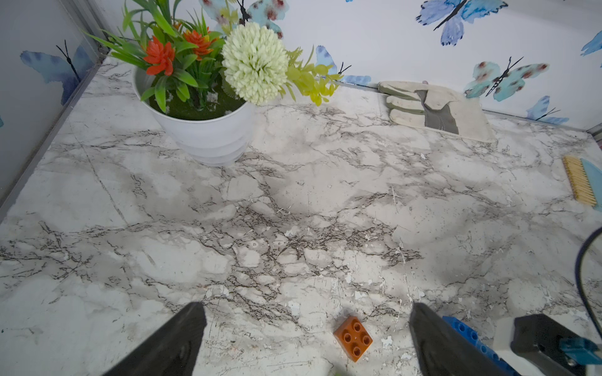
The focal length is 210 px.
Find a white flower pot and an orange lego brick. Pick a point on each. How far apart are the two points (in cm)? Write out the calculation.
White flower pot: pixel (216, 140), depth ≈ 24.6 cm
Orange lego brick: pixel (354, 338), depth ≈ 24.4 cm
Offset across the image ≈ 26.9 cm
Depth offset = 24.6 - 24.4 = 0.2 cm
Straight-line distance = sqrt(offset across the image^2 + depth offset^2) = sqrt(26.9^2 + 0.2^2) = 26.9 cm
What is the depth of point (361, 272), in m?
0.295
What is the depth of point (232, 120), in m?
0.232
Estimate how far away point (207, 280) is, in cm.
26.0
